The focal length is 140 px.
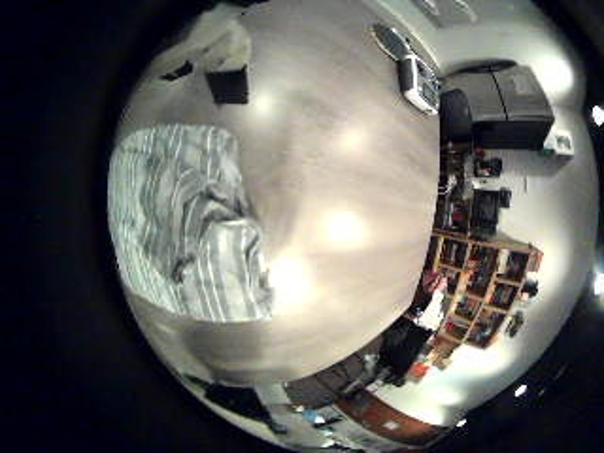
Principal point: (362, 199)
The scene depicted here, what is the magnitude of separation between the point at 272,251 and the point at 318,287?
0.10 metres

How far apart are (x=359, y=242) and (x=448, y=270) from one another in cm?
199.3

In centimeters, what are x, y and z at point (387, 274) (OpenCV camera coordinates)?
(6.3, 18.5, 32.0)

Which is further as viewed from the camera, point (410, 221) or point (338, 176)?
point (410, 221)

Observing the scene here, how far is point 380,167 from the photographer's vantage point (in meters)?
0.27

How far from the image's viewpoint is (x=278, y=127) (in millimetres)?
147

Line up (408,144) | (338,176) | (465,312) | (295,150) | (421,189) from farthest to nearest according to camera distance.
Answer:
(465,312), (421,189), (408,144), (338,176), (295,150)

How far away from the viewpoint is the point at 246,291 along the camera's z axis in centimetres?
10.7

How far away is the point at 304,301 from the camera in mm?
184

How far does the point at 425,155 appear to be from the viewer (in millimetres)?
404

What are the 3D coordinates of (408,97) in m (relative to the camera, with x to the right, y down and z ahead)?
(0.120, -0.265, 0.307)

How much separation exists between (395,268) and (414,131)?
0.37 metres

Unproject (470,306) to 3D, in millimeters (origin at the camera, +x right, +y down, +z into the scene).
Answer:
(1415, 1396, 1244)

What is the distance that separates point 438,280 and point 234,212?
1592mm

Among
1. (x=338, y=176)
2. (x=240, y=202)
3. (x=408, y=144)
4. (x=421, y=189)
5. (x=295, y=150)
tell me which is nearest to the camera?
(x=240, y=202)

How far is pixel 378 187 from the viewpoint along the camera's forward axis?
0.27 meters

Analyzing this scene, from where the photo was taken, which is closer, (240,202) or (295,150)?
(240,202)

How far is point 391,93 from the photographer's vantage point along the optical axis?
0.929ft

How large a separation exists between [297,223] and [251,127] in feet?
0.43

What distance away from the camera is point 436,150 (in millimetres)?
468

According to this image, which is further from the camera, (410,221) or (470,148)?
(470,148)

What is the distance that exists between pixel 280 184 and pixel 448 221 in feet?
6.44

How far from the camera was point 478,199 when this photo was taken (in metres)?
1.46
